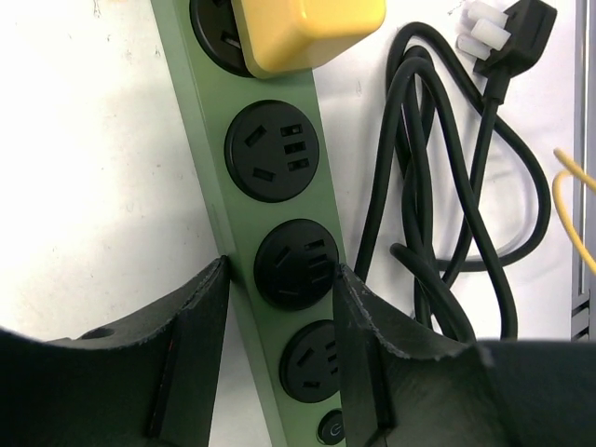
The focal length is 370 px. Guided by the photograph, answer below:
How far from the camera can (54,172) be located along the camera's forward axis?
126mm

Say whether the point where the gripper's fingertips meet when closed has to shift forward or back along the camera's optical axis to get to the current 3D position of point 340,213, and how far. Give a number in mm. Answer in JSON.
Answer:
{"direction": "forward", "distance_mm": 33}

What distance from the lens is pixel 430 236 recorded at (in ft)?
0.603

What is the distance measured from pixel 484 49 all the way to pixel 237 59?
15.4cm

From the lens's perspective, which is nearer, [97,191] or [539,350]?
[539,350]

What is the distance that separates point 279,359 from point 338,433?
5.1 cm

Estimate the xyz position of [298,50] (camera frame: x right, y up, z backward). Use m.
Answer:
(0.000, 0.045, -0.092)

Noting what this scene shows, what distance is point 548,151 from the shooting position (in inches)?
10.24

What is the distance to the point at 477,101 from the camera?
208 millimetres

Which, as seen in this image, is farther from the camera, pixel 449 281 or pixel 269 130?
pixel 449 281

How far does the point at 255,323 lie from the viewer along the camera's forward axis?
0.448 ft

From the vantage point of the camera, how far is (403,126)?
187mm

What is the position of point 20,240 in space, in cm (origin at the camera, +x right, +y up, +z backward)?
(-9.5, -0.5, -12.4)

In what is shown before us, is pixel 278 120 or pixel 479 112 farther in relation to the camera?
pixel 479 112

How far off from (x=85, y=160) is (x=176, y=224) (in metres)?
0.040

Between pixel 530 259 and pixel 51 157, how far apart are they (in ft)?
0.983

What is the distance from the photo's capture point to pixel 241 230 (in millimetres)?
129

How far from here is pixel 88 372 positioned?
1.90 inches

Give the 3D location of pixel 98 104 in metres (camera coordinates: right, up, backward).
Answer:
(-0.071, 0.043, -0.129)

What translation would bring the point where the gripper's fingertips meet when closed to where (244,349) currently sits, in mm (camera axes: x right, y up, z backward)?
(-18, -40, -19)

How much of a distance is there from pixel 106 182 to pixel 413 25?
0.162m

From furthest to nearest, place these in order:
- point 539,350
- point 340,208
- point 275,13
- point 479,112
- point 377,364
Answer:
point 479,112 > point 340,208 > point 275,13 > point 377,364 > point 539,350

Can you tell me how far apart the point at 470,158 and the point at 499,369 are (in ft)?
0.699

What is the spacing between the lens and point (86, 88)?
0.127 metres

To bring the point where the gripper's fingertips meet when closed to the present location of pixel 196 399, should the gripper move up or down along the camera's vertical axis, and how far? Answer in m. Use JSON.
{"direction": "down", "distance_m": 0.029}

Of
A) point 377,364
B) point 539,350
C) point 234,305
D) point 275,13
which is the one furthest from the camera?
point 234,305

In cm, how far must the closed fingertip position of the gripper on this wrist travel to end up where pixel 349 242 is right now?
5.1
